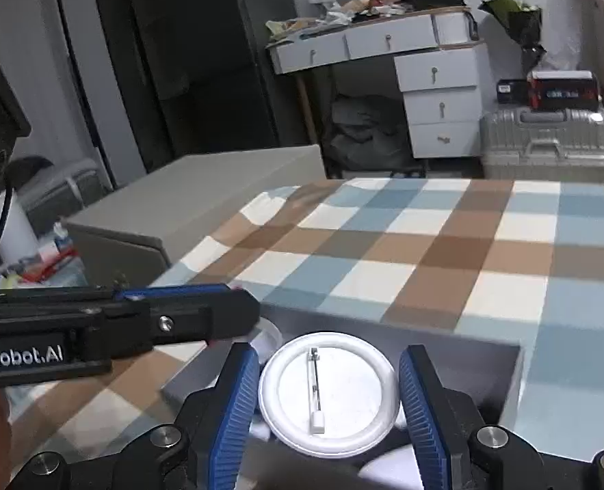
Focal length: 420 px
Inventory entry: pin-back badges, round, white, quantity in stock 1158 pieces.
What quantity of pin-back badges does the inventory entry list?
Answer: The entry lists 1158 pieces.
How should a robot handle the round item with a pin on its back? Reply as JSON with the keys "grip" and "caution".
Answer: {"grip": "Hold it gently by opposite sides of its rim", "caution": "Avoid pressing on or snagging the pin"}
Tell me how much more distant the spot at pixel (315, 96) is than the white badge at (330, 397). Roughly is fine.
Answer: Something like 2.1 m.
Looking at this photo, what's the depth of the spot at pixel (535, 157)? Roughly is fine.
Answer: About 1.2 m from the camera.
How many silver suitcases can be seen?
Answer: There is one silver suitcase.
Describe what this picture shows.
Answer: A gripper with blue-lined fingers holds a round white pin-back badge over an open box on a checked cloth, with white drawers and a silver suitcase in the background.
